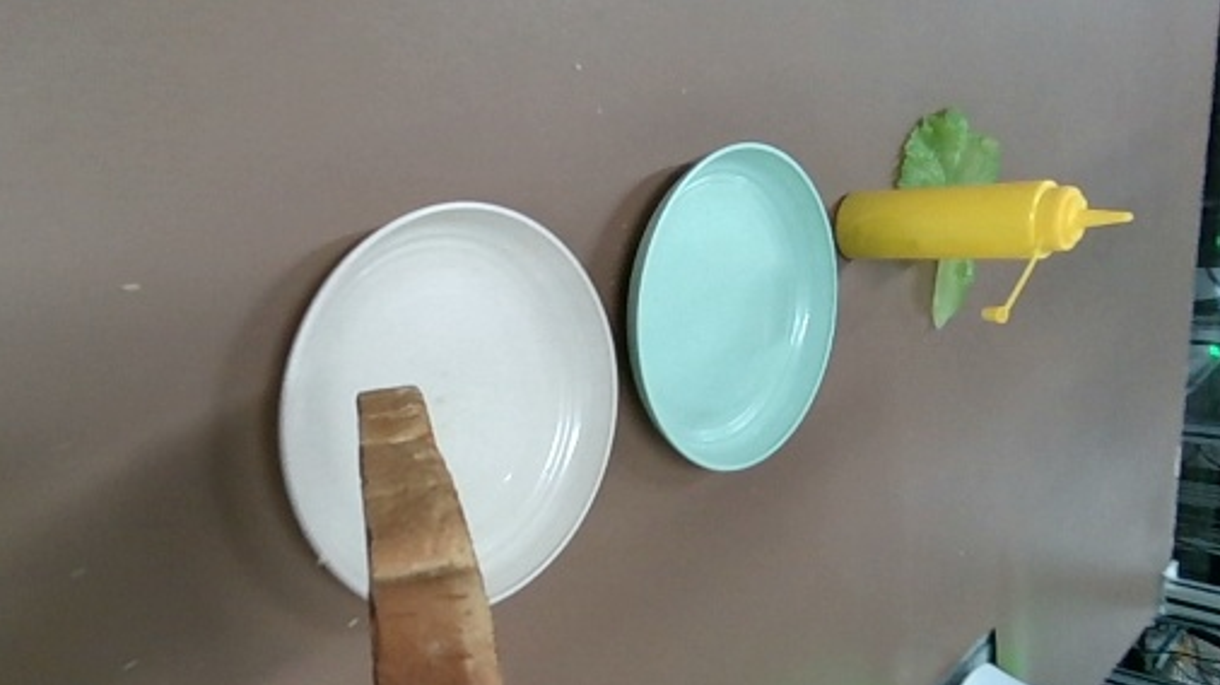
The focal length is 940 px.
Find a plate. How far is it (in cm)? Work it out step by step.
Pixel: (731, 293)
Endpoints: (732, 148), (732, 469)
Size in pixels = 469 − 148 = 321 px
Real size ≈ 19.9 cm
Depth = focal length × real size / size in pixels = 940 × 19.9 / 321 = 58.3 cm
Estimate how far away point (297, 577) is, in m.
0.44
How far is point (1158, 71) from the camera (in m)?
1.07
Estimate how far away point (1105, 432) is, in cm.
115.3
